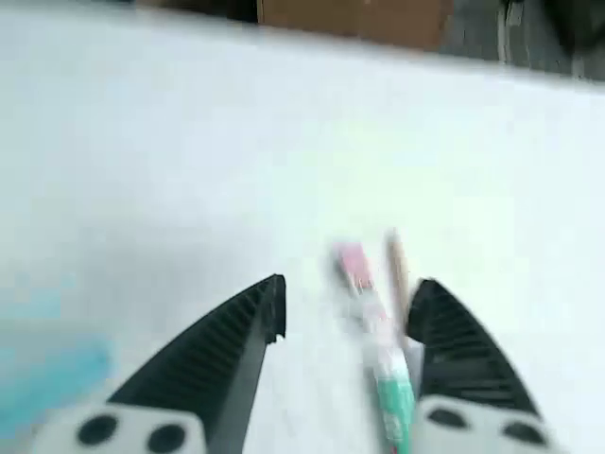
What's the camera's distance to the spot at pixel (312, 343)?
261 mm
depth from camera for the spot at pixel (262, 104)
355 mm
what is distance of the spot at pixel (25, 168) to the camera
318 mm
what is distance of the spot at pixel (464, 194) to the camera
316 mm
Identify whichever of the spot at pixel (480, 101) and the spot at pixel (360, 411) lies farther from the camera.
The spot at pixel (480, 101)
